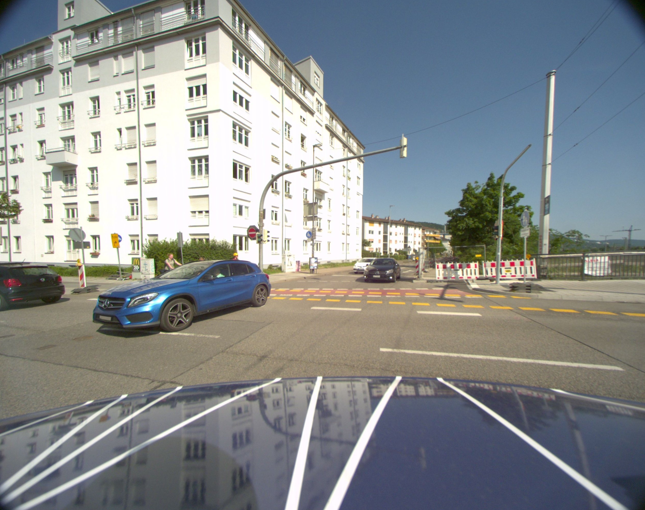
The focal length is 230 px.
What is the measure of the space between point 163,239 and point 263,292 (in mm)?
14801

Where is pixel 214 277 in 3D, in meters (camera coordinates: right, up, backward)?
(-2.91, -0.60, -6.27)

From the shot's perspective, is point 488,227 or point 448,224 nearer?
point 488,227

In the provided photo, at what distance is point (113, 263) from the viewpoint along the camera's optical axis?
1902 centimetres

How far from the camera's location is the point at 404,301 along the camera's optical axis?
340 inches

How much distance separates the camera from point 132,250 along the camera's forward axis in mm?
18773

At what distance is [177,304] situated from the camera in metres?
5.13

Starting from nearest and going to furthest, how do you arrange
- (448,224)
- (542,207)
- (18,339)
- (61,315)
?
(18,339) < (61,315) < (542,207) < (448,224)

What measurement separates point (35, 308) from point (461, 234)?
1269 inches

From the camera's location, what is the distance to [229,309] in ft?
20.1

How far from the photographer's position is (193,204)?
680 inches

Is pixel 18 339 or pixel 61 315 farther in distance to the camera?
pixel 61 315

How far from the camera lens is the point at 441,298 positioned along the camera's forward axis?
9063 millimetres

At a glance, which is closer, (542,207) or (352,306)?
(352,306)

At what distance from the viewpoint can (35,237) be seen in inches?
837

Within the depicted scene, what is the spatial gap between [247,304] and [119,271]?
16112mm

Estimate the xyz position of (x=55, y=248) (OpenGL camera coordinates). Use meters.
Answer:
(-24.21, 0.53, -20.89)

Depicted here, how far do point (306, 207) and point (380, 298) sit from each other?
1216 centimetres

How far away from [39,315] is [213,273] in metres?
6.12

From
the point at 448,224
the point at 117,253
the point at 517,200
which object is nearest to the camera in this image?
the point at 117,253

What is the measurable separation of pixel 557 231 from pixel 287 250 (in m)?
22.9

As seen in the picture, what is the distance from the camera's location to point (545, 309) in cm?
714

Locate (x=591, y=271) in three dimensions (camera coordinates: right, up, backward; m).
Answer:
(13.24, -0.81, -11.66)
